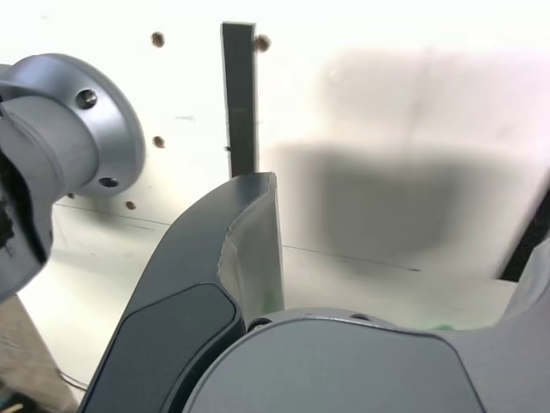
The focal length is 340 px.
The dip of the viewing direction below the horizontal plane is 55 deg.
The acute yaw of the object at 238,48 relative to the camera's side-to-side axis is 89 deg.
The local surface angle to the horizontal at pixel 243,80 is 1 deg.
